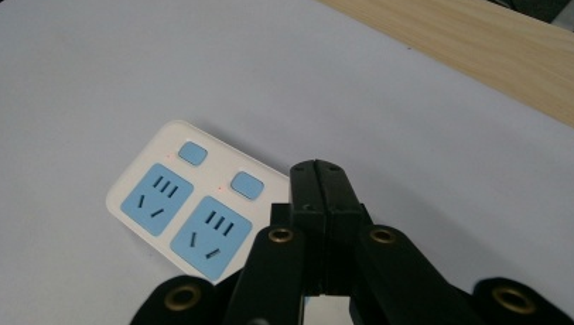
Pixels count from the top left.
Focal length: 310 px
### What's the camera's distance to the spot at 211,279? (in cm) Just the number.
15.1

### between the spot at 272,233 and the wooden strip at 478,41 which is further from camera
wooden strip at 478,41

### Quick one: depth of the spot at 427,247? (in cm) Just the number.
16.8

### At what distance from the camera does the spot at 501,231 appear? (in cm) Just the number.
16.3

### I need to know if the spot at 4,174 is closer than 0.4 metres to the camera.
yes

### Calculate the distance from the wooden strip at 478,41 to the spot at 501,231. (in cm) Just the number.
14.9

